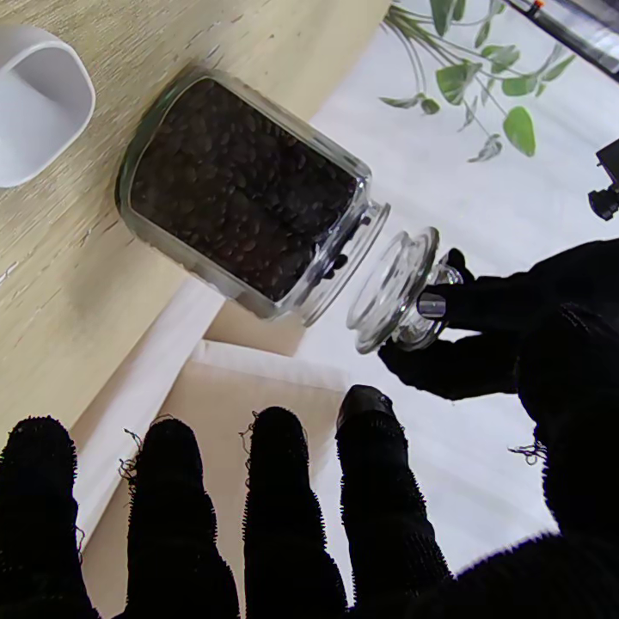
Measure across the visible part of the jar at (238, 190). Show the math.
Real size: about 14.3 cm
Edge pixels: (140, 124), (355, 269)
Apparent size = sqrt((355 - 140)^2 + (269 - 124)^2) = 259 px
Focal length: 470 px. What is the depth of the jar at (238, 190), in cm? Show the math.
Distance from the camera = focal length * real size / apparent size = 470 * 14.3 / 259 = 25.9 cm
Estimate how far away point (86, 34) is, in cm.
17.2
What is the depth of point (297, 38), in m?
0.423
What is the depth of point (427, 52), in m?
0.961
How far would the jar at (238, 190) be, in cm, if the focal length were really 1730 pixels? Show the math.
Distance from the camera = focal length * real size / apparent size = 1730 * 14.3 / 259 = 95.5 cm
